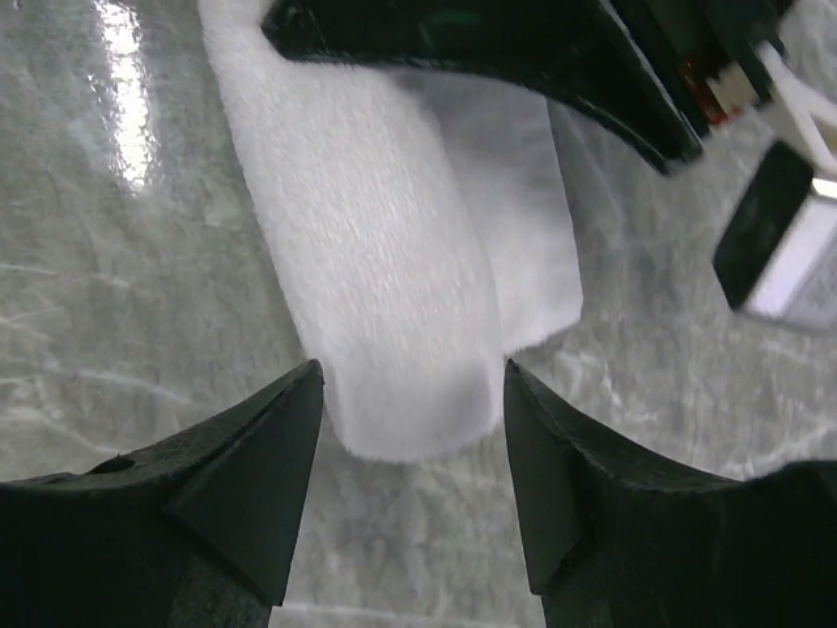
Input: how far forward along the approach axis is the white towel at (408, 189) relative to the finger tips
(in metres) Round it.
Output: approx. 0.05 m
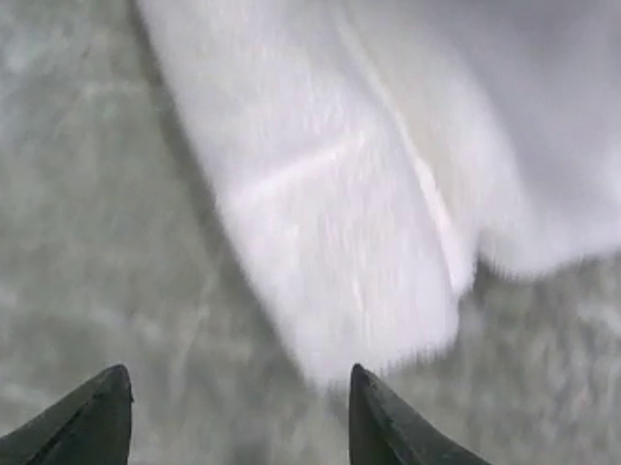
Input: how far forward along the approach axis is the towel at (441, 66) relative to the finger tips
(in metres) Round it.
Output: approx. 0.12 m
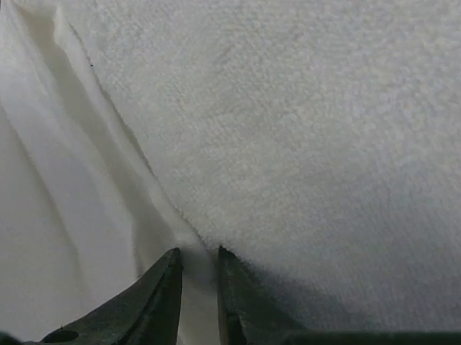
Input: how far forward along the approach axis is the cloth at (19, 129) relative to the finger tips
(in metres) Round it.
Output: approx. 0.05 m
